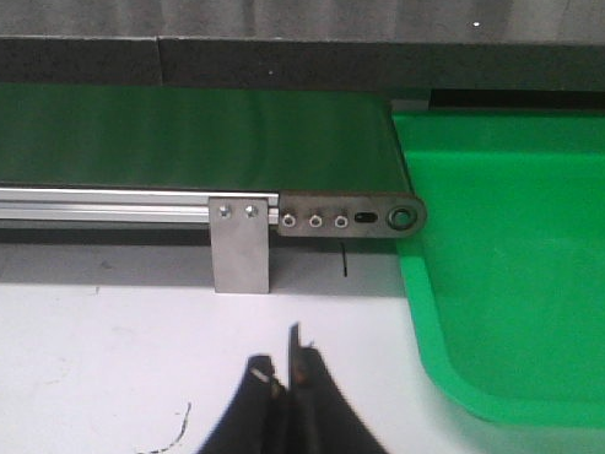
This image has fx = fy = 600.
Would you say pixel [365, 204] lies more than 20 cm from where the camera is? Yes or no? Yes
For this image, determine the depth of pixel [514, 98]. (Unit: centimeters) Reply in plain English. From the viewpoint of this photo, pixel [514, 98] is 52.3 cm away.
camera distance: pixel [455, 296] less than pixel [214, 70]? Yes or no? Yes
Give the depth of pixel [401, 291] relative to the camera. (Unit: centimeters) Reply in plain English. From the lens, pixel [401, 291] is about 37.6 cm away.
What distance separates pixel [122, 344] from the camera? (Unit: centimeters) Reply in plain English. In camera coordinates, pixel [122, 344] has a depth of 33.3 cm.
